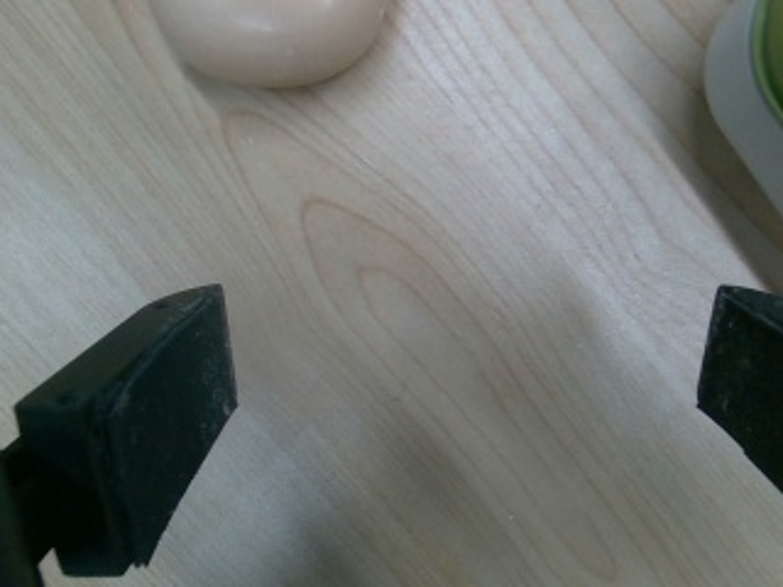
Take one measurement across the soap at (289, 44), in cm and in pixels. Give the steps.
Real size ≈ 4.3 cm
Edges: (172, 44), (370, 44)
Size in pixels = 370 - 172 = 198 px
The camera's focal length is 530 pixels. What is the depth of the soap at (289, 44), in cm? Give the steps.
Distance from the camera = focal length × real size / size in pixels = 530 × 4.3 / 198 = 11.5 cm
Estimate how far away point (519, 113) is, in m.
0.131
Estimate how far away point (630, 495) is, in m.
0.135
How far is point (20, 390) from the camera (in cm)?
13.5
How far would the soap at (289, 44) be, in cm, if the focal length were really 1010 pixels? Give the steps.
Distance from the camera = focal length × real size / size in pixels = 1010 × 4.3 / 198 = 21.9 cm
